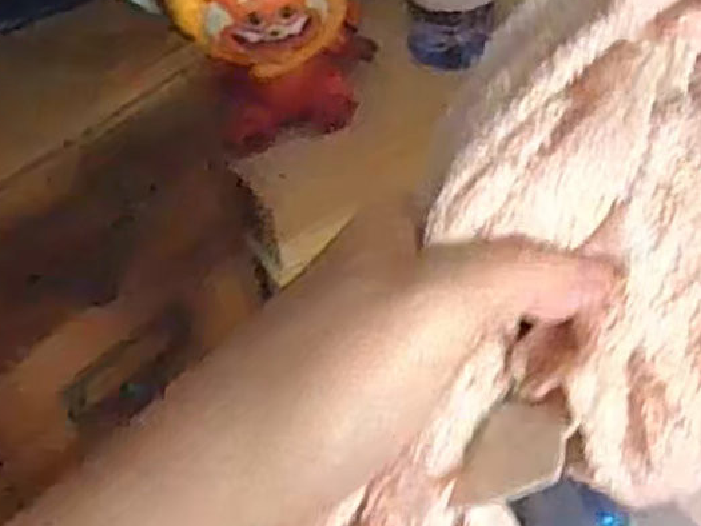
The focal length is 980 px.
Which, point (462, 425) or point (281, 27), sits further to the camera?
point (281, 27)

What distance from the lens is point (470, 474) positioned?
23.8 centimetres

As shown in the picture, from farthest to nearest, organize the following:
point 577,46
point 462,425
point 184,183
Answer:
point 184,183 > point 577,46 > point 462,425

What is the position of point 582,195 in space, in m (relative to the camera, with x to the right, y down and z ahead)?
(0.058, -0.017, 0.241)

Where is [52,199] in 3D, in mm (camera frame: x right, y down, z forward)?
(-98, -23, 358)

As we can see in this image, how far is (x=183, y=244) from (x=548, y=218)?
20.5cm

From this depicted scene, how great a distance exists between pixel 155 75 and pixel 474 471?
0.194m

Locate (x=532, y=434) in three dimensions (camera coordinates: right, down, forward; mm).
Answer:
(45, 42, 243)

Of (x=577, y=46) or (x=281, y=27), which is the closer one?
(x=577, y=46)

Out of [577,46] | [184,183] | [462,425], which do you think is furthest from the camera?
[184,183]

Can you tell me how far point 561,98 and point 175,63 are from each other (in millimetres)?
162

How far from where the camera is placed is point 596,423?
0.853 feet

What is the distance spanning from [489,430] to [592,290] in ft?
0.140

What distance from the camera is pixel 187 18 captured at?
410mm

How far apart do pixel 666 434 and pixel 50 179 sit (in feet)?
0.715

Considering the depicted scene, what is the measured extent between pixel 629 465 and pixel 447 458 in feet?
0.217

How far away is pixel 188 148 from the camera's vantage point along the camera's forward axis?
1.264 feet

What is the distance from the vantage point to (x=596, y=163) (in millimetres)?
239

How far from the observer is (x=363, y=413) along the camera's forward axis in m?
0.213

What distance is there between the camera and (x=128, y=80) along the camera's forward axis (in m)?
0.356

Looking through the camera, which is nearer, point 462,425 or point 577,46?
point 462,425

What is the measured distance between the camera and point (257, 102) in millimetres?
442

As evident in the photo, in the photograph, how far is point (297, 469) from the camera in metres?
0.211
